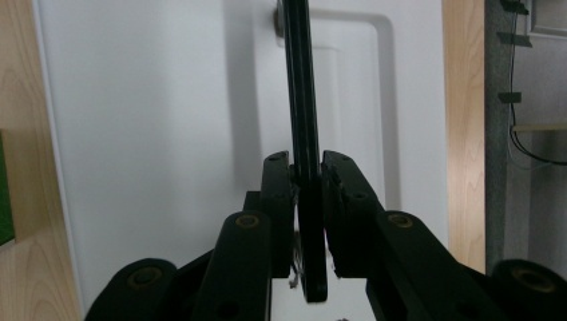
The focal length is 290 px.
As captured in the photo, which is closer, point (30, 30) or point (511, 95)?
point (30, 30)

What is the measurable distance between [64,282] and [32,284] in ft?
0.07

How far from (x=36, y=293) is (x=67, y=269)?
2.5 centimetres

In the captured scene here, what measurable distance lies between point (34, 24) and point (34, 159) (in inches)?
3.88

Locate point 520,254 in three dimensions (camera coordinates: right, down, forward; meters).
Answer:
(1.134, 0.451, 1.375)

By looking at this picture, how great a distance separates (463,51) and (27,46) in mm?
425

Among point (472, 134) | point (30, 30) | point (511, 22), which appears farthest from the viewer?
point (511, 22)

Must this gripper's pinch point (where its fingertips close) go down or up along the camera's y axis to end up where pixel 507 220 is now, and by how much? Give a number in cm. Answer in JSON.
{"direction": "down", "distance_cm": 26.9}

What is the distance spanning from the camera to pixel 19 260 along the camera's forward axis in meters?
0.22

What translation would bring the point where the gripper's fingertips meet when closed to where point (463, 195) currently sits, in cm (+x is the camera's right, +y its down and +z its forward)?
(21.3, 3.7, 24.3)

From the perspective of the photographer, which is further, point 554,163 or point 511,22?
point 554,163

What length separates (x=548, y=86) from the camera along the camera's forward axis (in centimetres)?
134.9

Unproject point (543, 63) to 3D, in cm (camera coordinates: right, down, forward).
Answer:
(119.6, -44.4, 132.6)

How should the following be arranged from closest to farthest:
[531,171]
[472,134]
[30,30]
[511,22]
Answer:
[30,30] → [472,134] → [511,22] → [531,171]

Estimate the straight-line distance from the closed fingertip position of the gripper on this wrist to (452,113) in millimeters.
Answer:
307

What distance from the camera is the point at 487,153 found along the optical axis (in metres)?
1.26

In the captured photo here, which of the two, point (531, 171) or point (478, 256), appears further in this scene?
point (531, 171)

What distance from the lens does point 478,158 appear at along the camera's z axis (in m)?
0.36

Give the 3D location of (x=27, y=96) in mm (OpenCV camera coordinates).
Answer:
(-187, -46, 211)

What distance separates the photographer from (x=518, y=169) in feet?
4.34

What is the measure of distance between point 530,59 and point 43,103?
1735mm

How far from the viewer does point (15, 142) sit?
0.692ft

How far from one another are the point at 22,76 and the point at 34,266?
0.465ft

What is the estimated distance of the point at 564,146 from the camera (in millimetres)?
1411

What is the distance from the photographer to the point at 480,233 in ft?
1.21

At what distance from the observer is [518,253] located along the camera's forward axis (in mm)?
1370

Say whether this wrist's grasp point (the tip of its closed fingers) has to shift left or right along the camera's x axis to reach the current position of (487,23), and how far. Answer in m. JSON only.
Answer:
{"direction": "right", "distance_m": 0.846}
